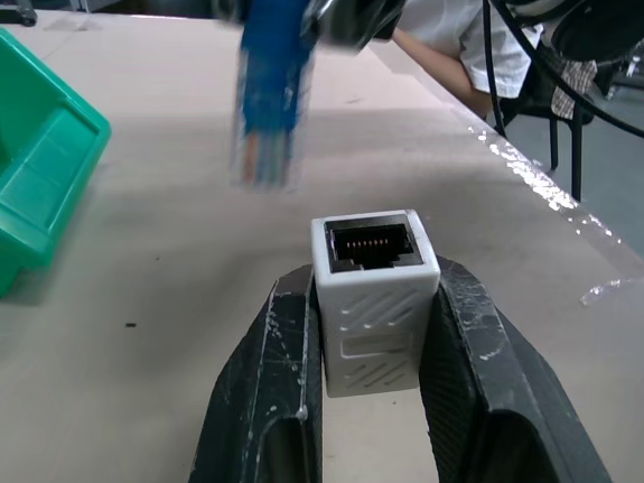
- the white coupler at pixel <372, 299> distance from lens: 3.0 in
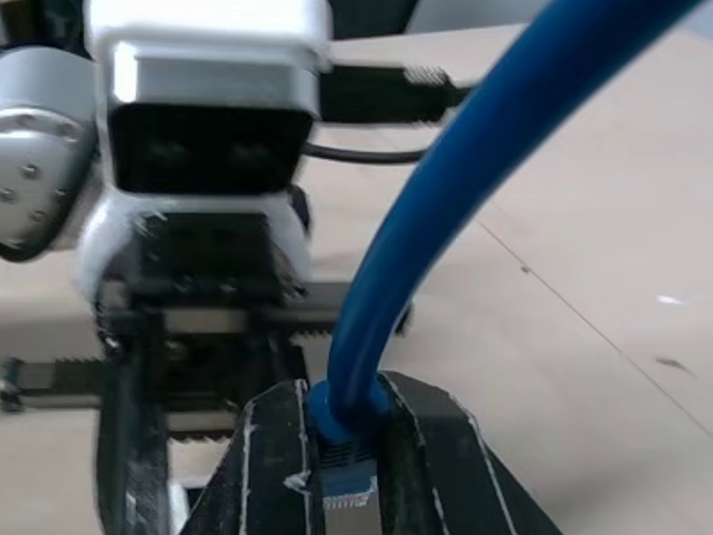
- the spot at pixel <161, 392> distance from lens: 5.8 in
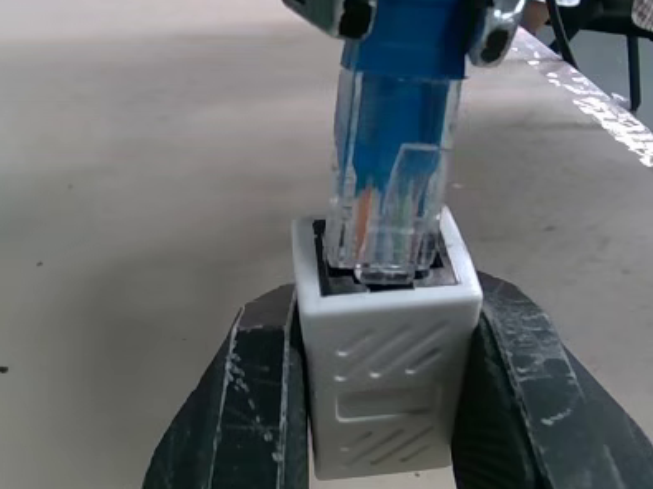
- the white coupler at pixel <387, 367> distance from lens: 3.1 in
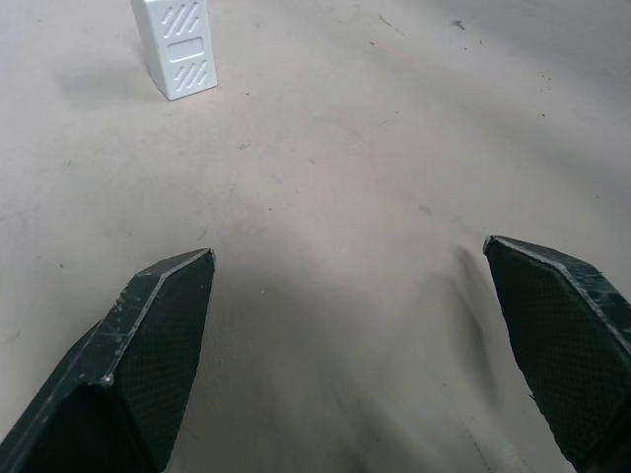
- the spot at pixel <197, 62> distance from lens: 5.7 in
